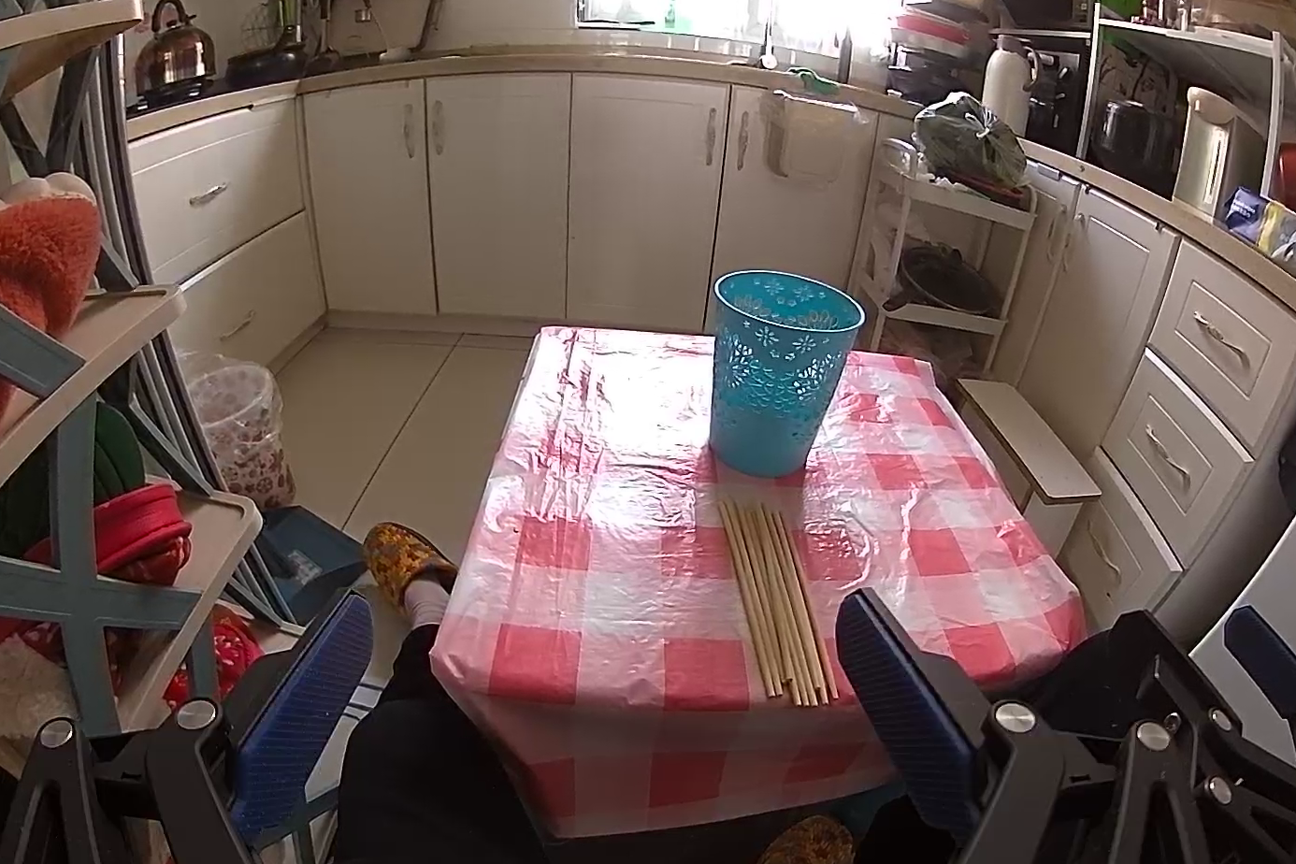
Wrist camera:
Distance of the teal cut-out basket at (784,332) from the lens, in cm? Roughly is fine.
About 42 centimetres
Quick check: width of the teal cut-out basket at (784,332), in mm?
About 109 millimetres
